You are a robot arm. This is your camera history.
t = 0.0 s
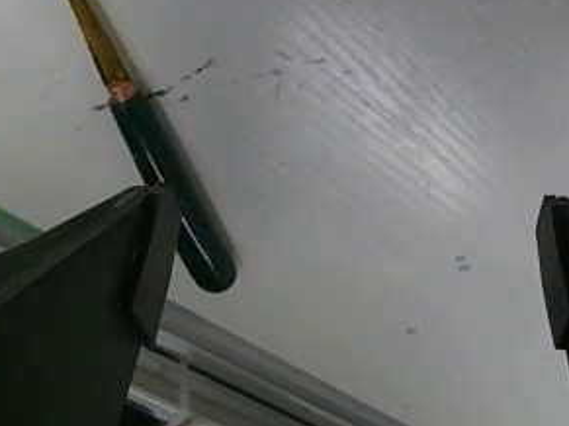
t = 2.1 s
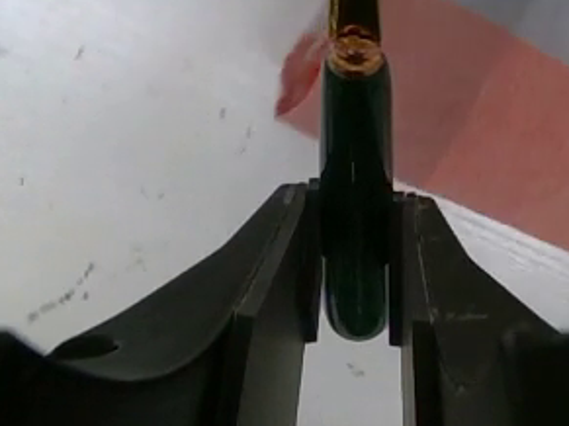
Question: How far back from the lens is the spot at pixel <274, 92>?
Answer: Roughly 269 mm

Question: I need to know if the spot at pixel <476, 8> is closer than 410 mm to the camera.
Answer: Yes

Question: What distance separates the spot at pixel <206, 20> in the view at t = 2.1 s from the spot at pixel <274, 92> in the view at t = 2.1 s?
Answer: Roughly 34 mm

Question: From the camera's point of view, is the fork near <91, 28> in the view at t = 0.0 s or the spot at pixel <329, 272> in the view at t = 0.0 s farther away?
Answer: The spot at pixel <329, 272> in the view at t = 0.0 s

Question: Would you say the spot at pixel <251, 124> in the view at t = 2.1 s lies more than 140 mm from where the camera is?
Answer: Yes

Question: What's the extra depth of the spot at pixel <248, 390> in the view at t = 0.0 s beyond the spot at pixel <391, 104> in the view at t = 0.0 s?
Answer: Roughly 104 mm

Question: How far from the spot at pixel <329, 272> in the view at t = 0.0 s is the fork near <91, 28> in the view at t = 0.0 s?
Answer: Roughly 120 mm

